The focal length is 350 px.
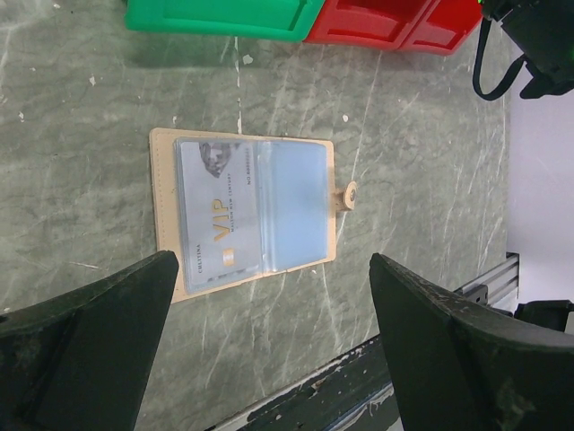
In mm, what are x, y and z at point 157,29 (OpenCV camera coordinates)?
(-65, -95, 175)

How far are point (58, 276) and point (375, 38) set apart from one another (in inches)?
11.27

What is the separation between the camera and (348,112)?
1.063 ft

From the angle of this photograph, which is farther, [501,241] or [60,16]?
[501,241]

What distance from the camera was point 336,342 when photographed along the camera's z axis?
13.04 inches

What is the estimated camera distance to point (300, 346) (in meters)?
0.299

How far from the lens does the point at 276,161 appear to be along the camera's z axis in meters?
0.266

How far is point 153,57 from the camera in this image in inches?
7.98

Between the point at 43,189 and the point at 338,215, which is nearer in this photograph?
the point at 43,189

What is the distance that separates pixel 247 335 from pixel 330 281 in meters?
0.095

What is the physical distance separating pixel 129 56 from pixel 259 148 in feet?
0.329

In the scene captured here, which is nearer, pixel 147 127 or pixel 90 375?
pixel 90 375

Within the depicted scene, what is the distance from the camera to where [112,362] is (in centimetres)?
9.2

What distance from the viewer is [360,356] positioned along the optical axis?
35.8 cm

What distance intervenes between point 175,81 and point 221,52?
0.042 m

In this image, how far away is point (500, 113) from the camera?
1.964 feet

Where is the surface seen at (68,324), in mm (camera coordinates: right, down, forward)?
(-46, 22, 73)

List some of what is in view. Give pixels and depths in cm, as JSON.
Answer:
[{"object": "open card holder", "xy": [296, 197], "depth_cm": 26.7}]
